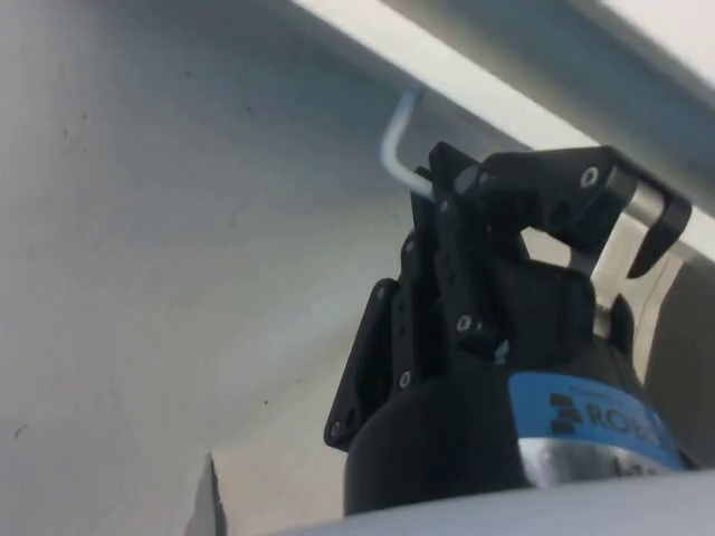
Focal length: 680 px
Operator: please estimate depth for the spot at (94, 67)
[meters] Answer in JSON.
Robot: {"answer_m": 0.464}
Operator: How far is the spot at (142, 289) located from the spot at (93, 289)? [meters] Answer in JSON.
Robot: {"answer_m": 0.035}
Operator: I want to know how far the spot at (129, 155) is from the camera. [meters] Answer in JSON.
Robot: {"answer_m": 0.490}
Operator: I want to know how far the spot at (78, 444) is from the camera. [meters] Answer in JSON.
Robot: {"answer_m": 0.565}
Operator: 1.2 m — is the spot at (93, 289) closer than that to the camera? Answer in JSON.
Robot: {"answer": true}
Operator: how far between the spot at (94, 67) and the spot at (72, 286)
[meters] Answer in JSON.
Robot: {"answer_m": 0.162}
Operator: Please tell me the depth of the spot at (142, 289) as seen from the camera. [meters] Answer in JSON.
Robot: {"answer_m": 0.528}
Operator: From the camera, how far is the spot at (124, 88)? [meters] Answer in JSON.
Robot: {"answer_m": 0.473}
